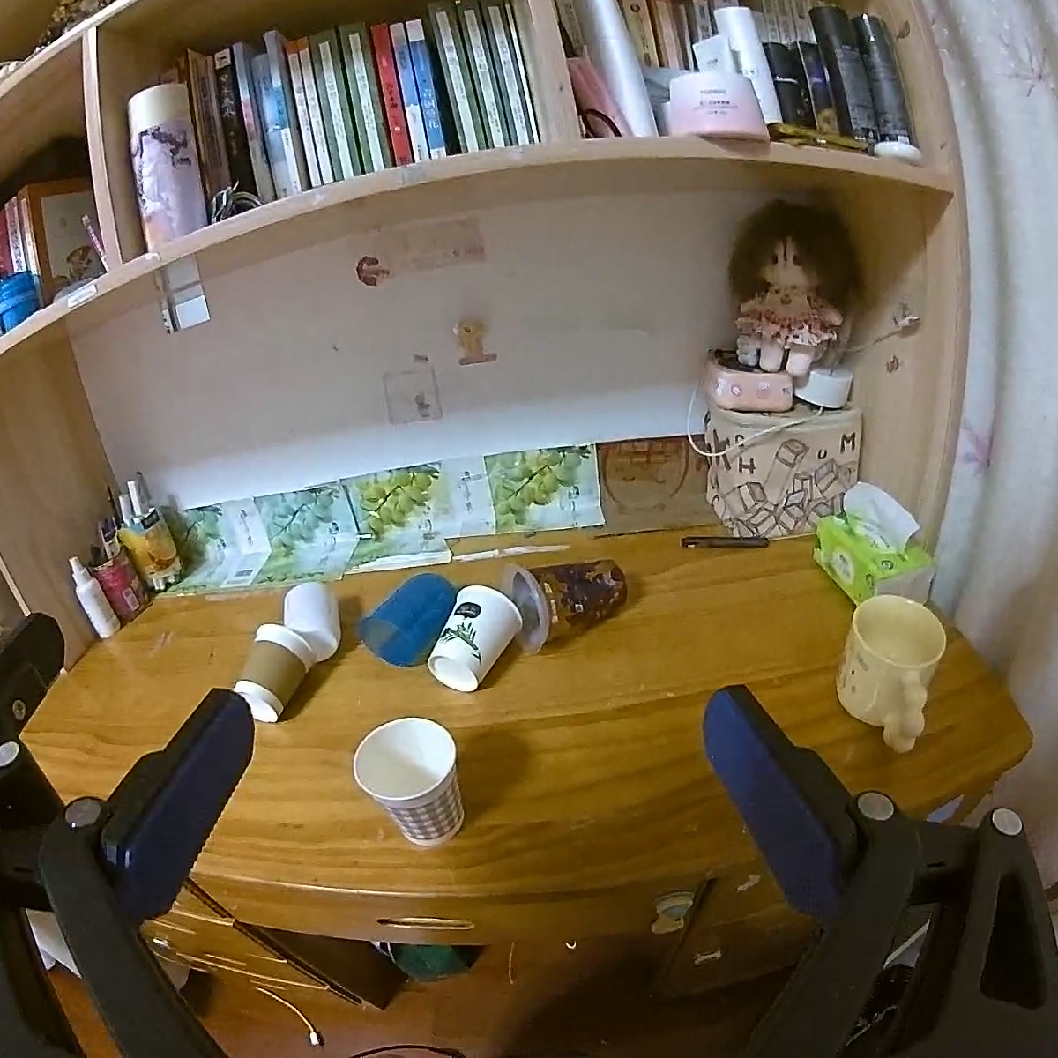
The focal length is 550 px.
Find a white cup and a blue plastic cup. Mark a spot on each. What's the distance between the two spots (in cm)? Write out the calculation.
White cup: pixel (484, 622), depth ≈ 50.4 cm
Blue plastic cup: pixel (401, 629), depth ≈ 52.6 cm
Gap in the image plane ≈ 8.2 cm
Depth gap = 52.6 - 50.4 = 2.2 cm
Distance = √(gap in the image plane² + depth gap²) = √(8.2² + 2.2²) = 8.5 cm
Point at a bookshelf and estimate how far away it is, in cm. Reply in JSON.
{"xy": [19, 419], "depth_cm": 55.9}
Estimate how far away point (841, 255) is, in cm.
47.8
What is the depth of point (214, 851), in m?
0.365
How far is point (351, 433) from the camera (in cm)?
73.7
